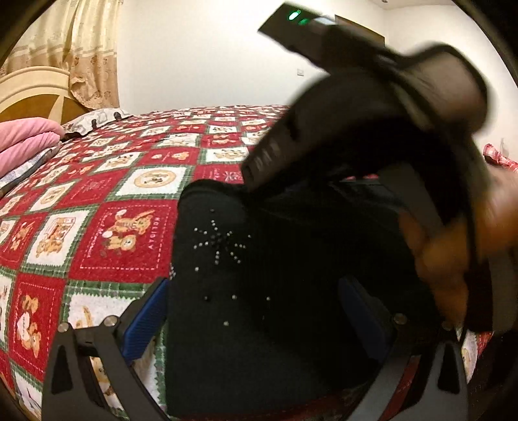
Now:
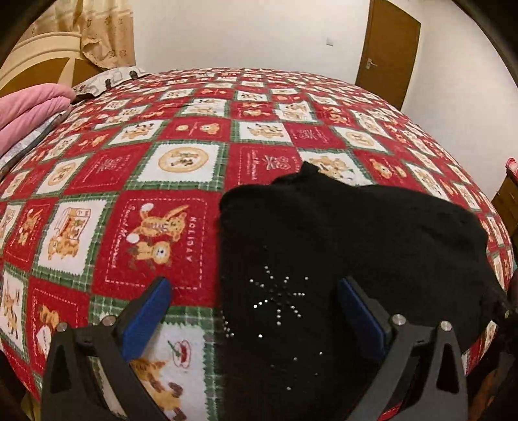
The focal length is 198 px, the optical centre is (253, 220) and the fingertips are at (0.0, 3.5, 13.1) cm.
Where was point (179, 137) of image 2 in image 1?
[153, 163]
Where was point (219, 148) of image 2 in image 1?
[186, 169]
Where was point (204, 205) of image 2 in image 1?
[167, 209]
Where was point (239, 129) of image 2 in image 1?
[206, 154]
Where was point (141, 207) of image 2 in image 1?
[116, 213]
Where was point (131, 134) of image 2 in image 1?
[113, 163]
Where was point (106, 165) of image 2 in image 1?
[91, 186]
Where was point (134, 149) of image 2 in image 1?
[115, 173]
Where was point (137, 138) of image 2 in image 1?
[118, 166]
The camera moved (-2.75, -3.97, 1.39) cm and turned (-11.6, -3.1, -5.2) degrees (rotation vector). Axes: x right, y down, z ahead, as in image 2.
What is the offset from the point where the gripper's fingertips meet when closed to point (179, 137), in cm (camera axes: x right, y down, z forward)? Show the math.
Same point in image 1: (153, 163)
Lens distortion: significant, but it mostly cancels in the depth
With the camera's turn undone = (153, 163) rotated by (11.6, 3.1, 5.2) degrees = (166, 109)
Shift in y = 109 - 137 = -28 px
Pixels from centre = 109 - 220 = -111 px
Depth = (focal length · move down - pixels from centre · move ahead) / shift = (198 · (-3.97) - (-111) · 1.39) / (-28) = (-786.06 - (-154.29)) / (-28) = -631.77 / (-28) = 22.6 cm
Right of the camera ≈ -9.5 cm
Down from the camera ≈ -10.7 cm
From the fingertips = (right, down, depth) - fingertips = (-9.5, -10.7, 22.6) - (0.0, 3.5, 13.1) = (-9.5, -14.2, 9.5) cm
Between the fingers? no
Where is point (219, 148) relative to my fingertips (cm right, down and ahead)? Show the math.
Same point in image 1: (186, 169)
Lens distortion: small
With the camera's turn undone = (186, 169) rotated by (11.6, 3.1, 5.2) degrees = (200, 119)
Shift in y = 119 - 148 = -29 px
Pixels from centre = 119 - 220 = -101 px
Depth = (focal length · move down - pixels from centre · move ahead) / shift = (198 · (-3.97) - (-101) · 1.39) / (-29) = (-786.06 - (-140.39)) / (-29) = -645.67 / (-29) = 22.3 cm
Right of the camera ≈ -4.0 cm
Down from the camera ≈ -8.7 cm
From the fingertips = (right, down, depth) - fingertips = (-4.0, -8.7, 22.3) - (0.0, 3.5, 13.1) = (-4.0, -12.2, 9.2) cm
Between the fingers? no
